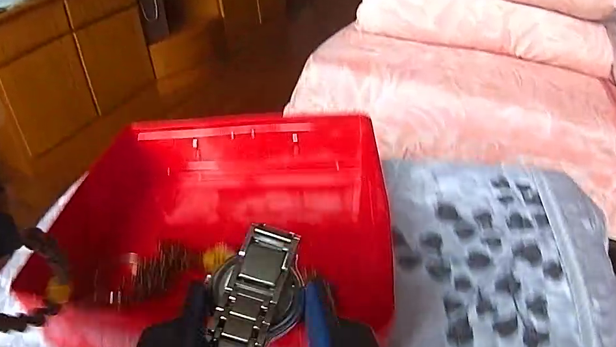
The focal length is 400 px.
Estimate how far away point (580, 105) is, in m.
0.561
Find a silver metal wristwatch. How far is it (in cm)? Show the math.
Pixel: (254, 288)
Opposite edges: (213, 297), (299, 303)
Span in pixels = sqrt((299 - 213)**2 + (303 - 297)**2) = 86 px
True span ~ 2.7 cm
Depth = focal length * true span / span in pixels = 400 * 2.7 / 86 = 12.6 cm
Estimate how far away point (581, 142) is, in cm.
52.6
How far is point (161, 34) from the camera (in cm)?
191.3
